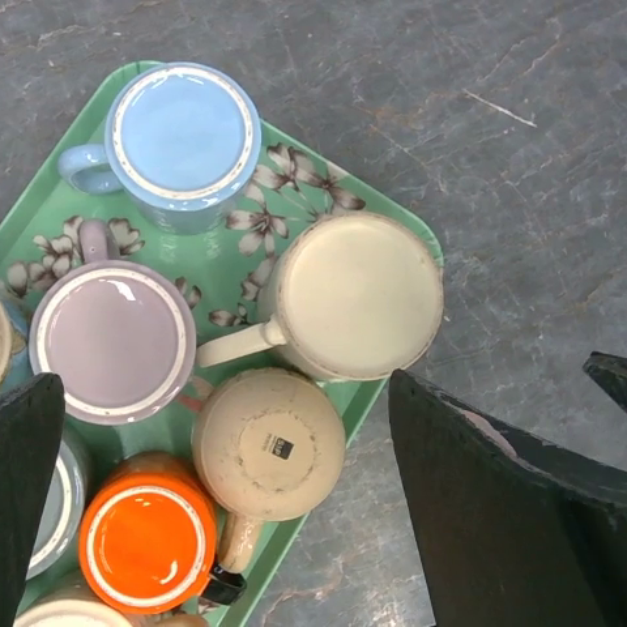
<question>Sweeping your eyes left to right across the picture, which one do you see second, the orange mug seen at (x=150, y=528) or the cream ceramic mug seen at (x=269, y=431)?</question>
<answer>the cream ceramic mug</answer>
<question>Sorting by position in the frame with the lowest in the image listed first, which of the handle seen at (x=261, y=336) or the orange mug seen at (x=150, y=528) comes first?</question>
<answer>the orange mug</answer>
<question>To push the light blue mug seen at (x=178, y=153) off the nearer of the photo's left and right edges, which side of it do I poke, right or left?</question>
<answer>right</answer>
<question>If objects in the photo were listed from top to bottom, which of the handle or the cream ceramic mug seen at (x=269, y=431) would come earlier?</question>
<answer>the handle</answer>
<question>If the photo were rotated 360 degrees, which side would the orange mug seen at (x=150, y=528) end up on, right or left?</question>
<answer>left</answer>
